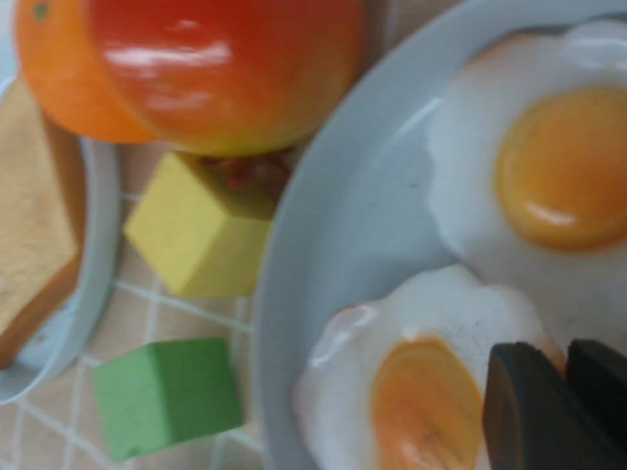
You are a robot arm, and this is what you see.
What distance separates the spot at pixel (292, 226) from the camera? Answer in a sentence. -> Measured from the camera, the spot at pixel (292, 226) is 182 mm away.
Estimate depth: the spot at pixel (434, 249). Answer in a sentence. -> From the lens, the spot at pixel (434, 249) is about 168 mm away.
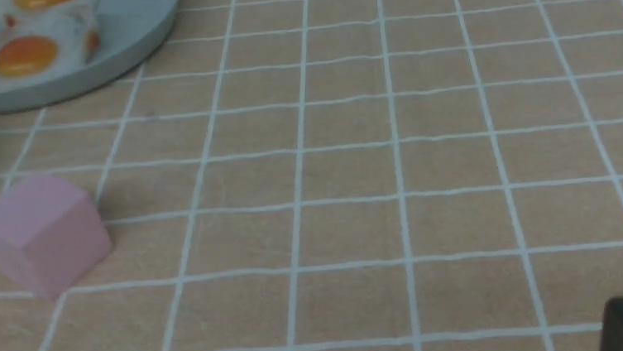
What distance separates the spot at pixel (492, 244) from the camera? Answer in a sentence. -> Measured from the camera, the spot at pixel (492, 244) is 307 mm away.
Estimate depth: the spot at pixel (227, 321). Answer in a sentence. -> From the lens, the spot at pixel (227, 321) is about 296 mm away.
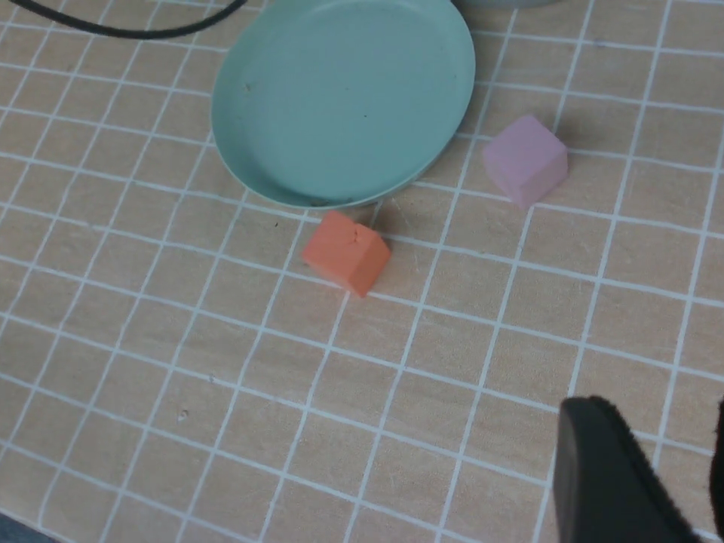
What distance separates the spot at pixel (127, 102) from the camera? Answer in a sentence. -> Measured from the camera, the spot at pixel (127, 102) is 543 mm away.
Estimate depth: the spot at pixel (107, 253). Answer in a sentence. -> From the lens, the spot at pixel (107, 253) is about 495 mm away.
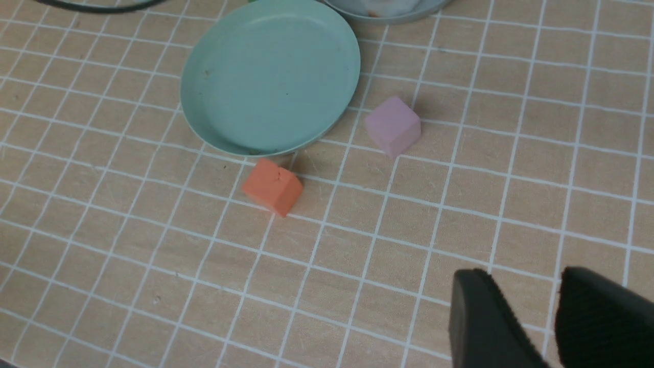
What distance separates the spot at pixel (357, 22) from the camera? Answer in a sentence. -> Measured from the camera, the spot at pixel (357, 22) is 487 mm away.
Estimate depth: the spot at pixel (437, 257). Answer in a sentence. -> From the lens, the spot at pixel (437, 257) is about 382 mm away.
